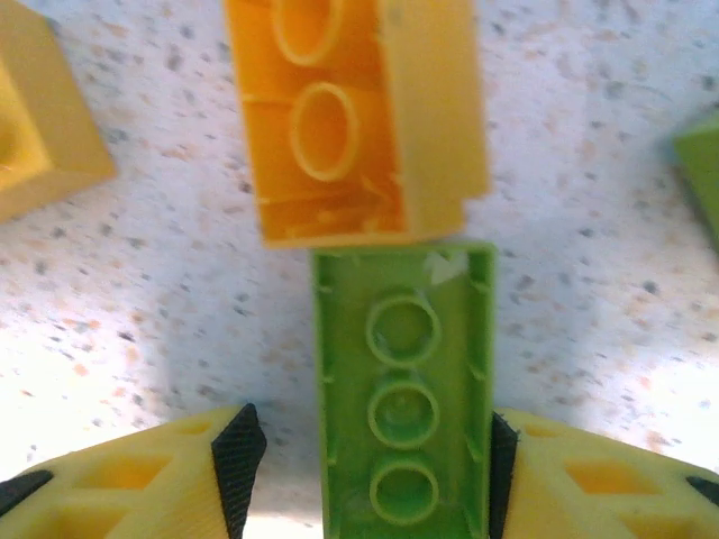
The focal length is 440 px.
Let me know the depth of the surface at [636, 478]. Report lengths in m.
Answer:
About 0.062 m.
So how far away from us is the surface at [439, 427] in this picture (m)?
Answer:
Roughly 0.084 m from the viewpoint.
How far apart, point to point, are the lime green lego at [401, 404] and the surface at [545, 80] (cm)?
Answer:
Around 6.8 cm, point to point.
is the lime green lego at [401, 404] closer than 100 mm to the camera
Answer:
Yep.
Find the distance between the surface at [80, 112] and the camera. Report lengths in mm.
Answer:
81 mm.
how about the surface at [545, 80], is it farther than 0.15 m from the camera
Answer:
Nope.
